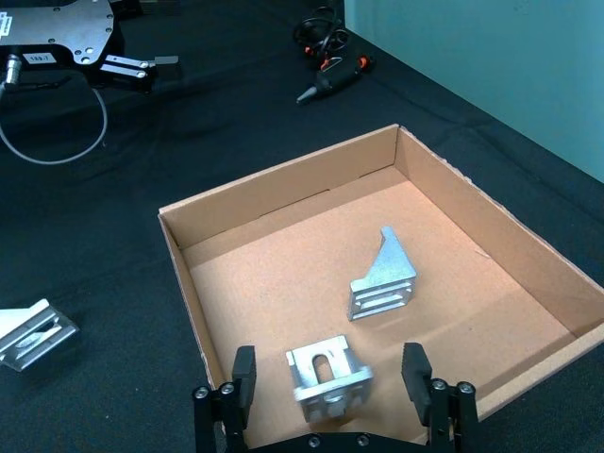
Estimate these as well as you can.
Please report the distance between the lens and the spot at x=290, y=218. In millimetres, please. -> 300mm
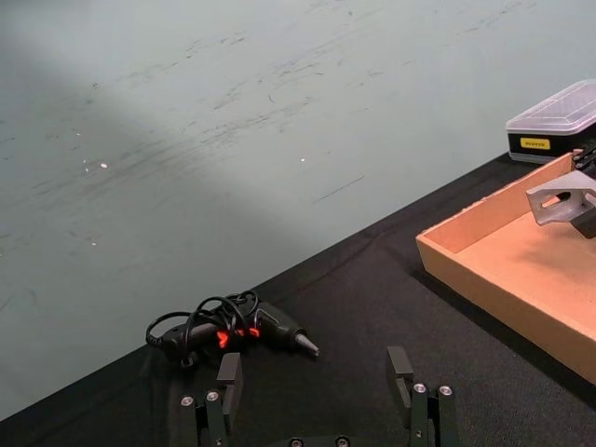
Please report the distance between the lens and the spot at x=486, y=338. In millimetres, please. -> 262mm
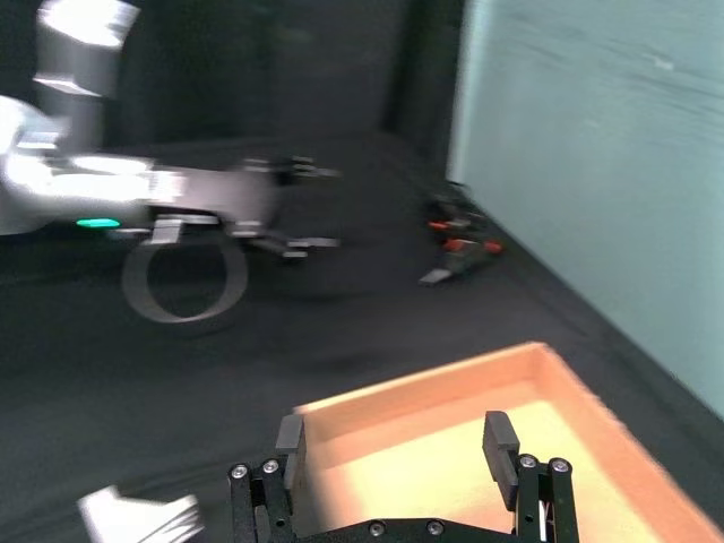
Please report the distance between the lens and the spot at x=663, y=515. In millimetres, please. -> 281mm
